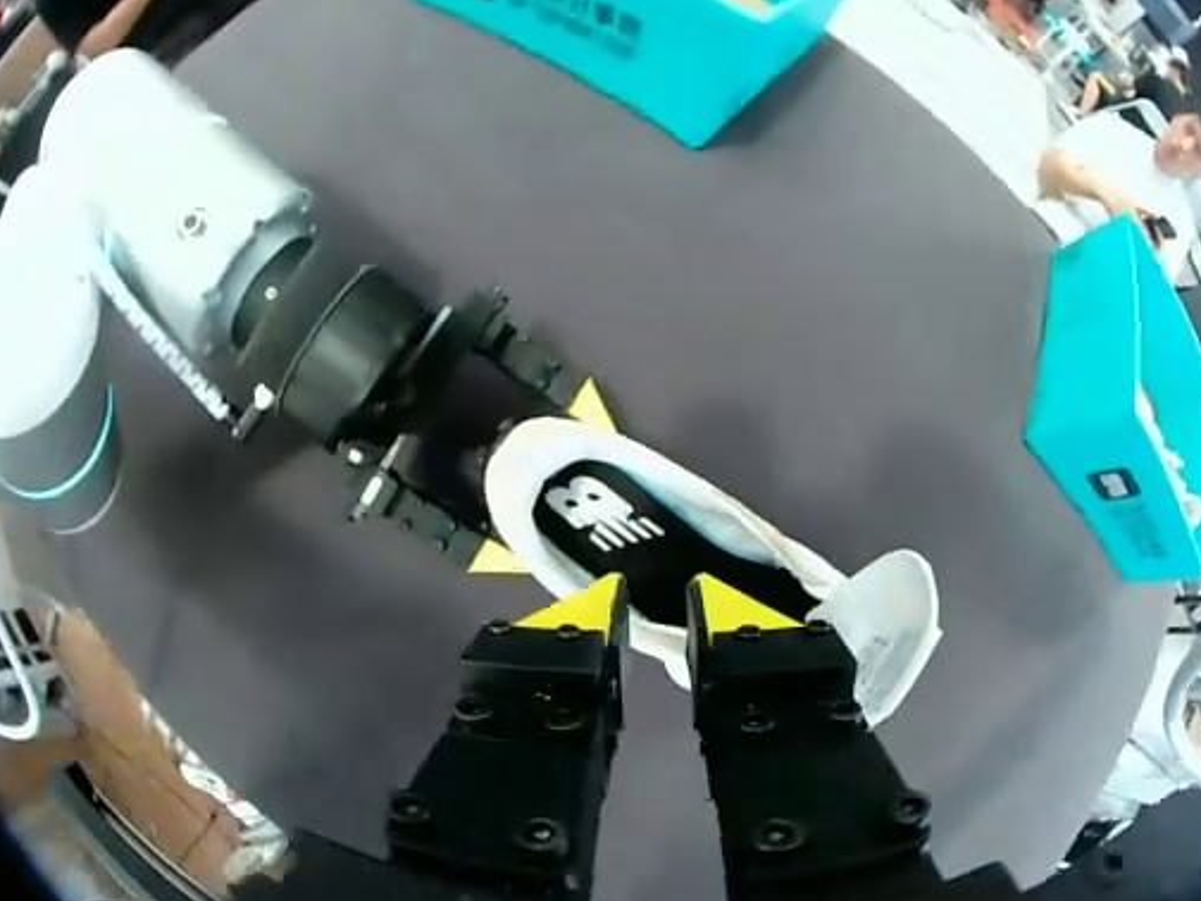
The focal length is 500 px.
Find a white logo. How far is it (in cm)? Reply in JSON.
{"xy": [587, 504], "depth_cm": 25.5}
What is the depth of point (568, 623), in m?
0.092
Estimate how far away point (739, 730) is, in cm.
6.8
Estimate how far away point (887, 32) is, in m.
1.914
